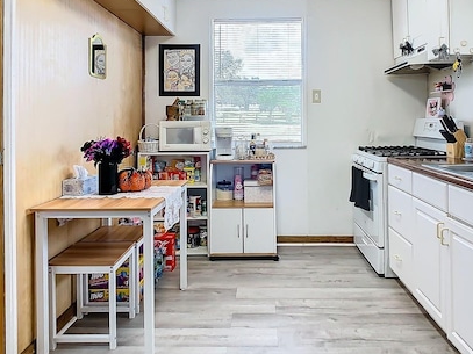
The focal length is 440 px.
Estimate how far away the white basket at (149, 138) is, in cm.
390.6
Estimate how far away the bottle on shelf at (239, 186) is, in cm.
404.7
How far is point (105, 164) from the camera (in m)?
2.488
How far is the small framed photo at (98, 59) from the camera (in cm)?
305.4
